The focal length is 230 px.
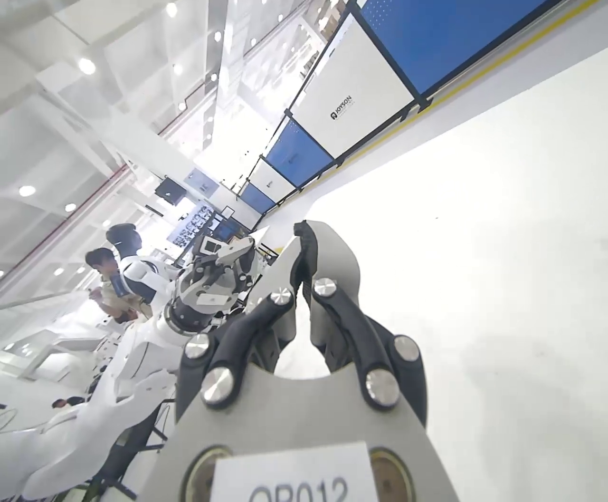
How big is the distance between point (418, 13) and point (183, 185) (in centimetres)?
512.5

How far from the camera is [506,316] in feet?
0.57

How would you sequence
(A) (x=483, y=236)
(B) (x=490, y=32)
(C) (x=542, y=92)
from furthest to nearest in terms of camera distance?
(B) (x=490, y=32) → (C) (x=542, y=92) → (A) (x=483, y=236)

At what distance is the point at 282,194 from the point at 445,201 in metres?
4.67

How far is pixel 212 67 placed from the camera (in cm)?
687.3

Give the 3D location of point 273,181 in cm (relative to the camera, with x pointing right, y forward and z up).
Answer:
(-71.1, 453.8, 123.3)

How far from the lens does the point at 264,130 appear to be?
749.0 centimetres

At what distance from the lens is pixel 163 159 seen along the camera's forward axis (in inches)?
190.51

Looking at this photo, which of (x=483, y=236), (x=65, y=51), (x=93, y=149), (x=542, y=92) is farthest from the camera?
(x=93, y=149)

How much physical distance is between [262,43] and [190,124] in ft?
11.36

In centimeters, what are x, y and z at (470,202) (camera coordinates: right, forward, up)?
(20.4, 27.0, 4.6)

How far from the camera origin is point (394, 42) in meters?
1.85

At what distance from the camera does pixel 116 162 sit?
6480mm

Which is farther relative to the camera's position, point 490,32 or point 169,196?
point 169,196

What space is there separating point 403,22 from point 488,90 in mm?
901

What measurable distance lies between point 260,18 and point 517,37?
7.42 metres

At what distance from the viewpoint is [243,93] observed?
23.199 feet

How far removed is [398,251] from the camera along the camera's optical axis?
318mm

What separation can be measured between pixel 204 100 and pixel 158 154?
3.62m

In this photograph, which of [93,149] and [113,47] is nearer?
[113,47]

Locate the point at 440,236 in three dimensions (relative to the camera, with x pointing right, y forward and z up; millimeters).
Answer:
(170, 275, 4)

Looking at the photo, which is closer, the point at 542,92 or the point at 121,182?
the point at 542,92

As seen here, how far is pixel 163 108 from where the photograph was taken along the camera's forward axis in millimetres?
6601
